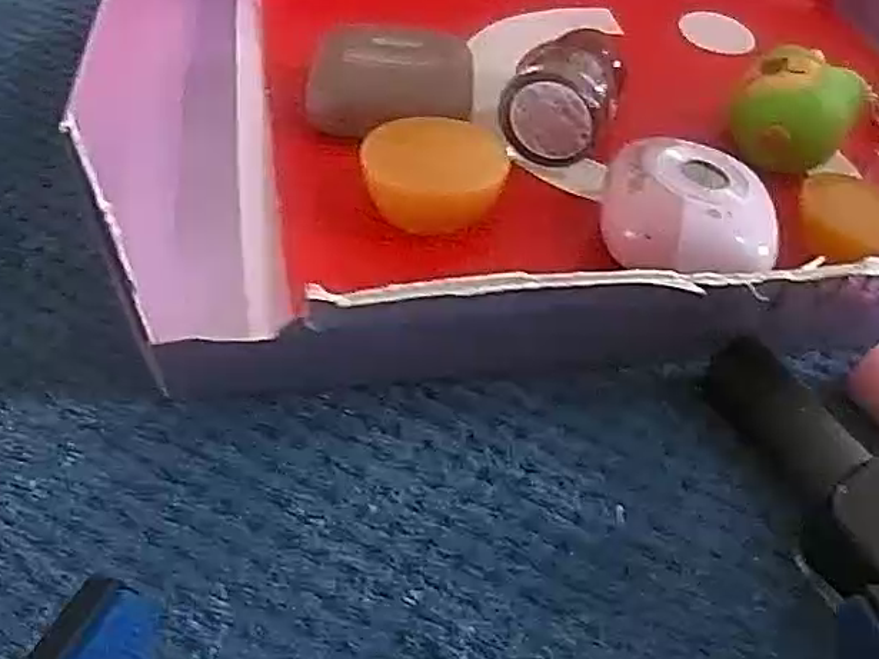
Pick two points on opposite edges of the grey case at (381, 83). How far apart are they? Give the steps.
Physical size ≈ 4.8 cm
Endpoints: (307, 80), (472, 87)
Apparent size = √((472 - 307)² + (87 - 80)²) = 165 px
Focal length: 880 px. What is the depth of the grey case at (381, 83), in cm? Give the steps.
Depth = focal length × physical size / apparent size = 880 × 4.8 / 165 = 25.6 cm
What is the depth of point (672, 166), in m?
0.216
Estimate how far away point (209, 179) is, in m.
0.228
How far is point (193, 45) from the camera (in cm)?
27.6
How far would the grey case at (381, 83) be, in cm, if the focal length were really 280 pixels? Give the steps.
Depth = focal length × physical size / apparent size = 280 × 4.8 / 165 = 8.1 cm
